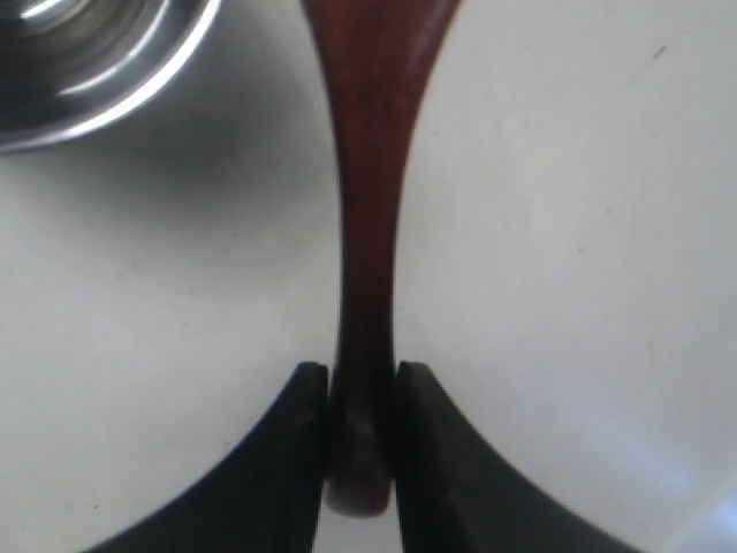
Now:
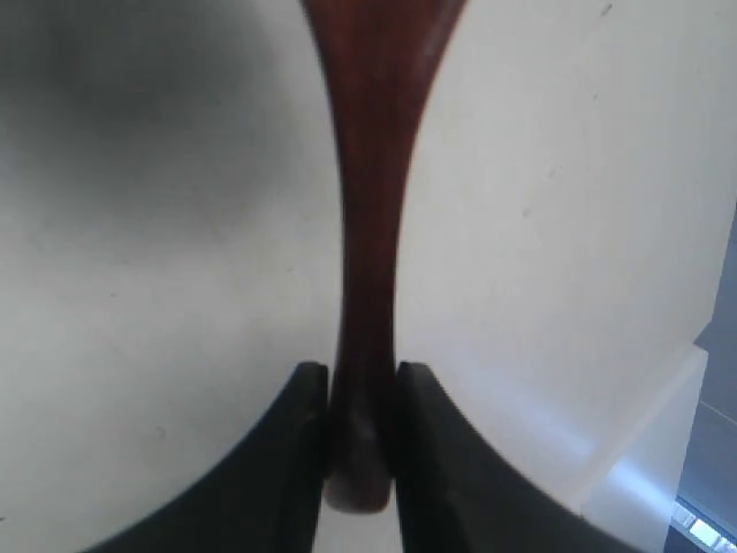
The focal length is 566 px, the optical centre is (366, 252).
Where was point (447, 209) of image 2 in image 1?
[497, 241]
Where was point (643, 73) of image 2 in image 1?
[709, 103]
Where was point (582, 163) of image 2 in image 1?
[645, 194]
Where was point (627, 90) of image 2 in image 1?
[692, 121]
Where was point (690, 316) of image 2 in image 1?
out of view
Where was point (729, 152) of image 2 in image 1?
out of view
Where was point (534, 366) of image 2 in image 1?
[608, 396]
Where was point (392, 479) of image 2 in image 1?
on the gripper
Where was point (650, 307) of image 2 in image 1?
out of view
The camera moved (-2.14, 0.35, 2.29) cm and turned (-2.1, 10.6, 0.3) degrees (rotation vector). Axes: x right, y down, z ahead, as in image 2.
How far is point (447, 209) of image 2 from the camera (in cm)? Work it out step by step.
Match in image 1: (497, 241)
Lens distortion: small
Corrected for the turn = (497, 241) rotated by (2.1, -10.6, -0.3) degrees = (390, 220)
Disparity in x = 390 − 447 = -57 px
Pixels from centre = 390 − 366 = 24 px
Depth = (focal length × move right − pixels from centre × move ahead) ÷ disparity = (566 × (-2.14) − 24 × 2.29) ÷ (-57) = (-1211.24 − 54.96) ÷ (-57) = -1266.2 ÷ (-57) = 22.2 cm
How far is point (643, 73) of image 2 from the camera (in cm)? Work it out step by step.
Match in image 1: (709, 103)
Lens distortion: small
Corrected for the turn = (709, 103) rotated by (2.1, -10.6, -0.3) degrees = (581, 93)
Disparity in x = 581 − 643 = -62 px
Pixels from centre = 581 − 366 = 215 px
Depth = (focal length × move right − pixels from centre × move ahead) ÷ disparity = (566 × (-2.14) − 215 × 2.29) ÷ (-62) = (-1211.24 − 492.35) ÷ (-62) = -1703.59 ÷ (-62) = 27.5 cm
